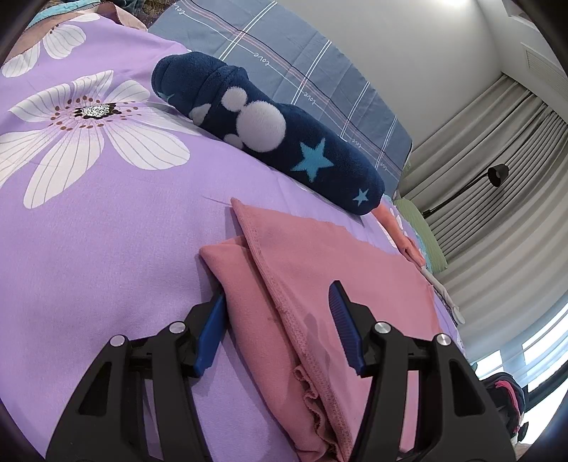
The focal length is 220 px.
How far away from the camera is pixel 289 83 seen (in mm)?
677

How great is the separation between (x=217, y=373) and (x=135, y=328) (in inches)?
1.68

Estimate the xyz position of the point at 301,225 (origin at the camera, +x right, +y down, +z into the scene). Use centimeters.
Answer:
(1.7, -0.5, 19.4)

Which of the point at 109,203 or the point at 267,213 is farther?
the point at 267,213

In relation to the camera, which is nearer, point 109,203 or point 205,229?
point 109,203

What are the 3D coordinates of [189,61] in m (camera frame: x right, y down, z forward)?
(-0.109, -0.199, 0.182)

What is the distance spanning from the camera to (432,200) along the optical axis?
1306mm

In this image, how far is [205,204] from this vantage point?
0.469ft

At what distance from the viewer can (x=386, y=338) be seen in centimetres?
6.7

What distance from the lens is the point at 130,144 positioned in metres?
0.127

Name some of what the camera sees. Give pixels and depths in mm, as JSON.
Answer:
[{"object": "purple bedsheet", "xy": [107, 249], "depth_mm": 82}, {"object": "pink garment", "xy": [320, 270], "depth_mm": 171}, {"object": "navy pillow", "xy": [270, 135], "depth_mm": 244}]

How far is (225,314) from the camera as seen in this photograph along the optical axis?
103 mm

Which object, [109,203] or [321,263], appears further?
[321,263]

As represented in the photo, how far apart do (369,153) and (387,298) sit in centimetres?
101.2

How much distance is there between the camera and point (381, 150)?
1081mm

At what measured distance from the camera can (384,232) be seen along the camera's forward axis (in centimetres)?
41.4

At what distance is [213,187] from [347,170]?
0.196 metres

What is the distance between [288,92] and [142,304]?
0.819 m
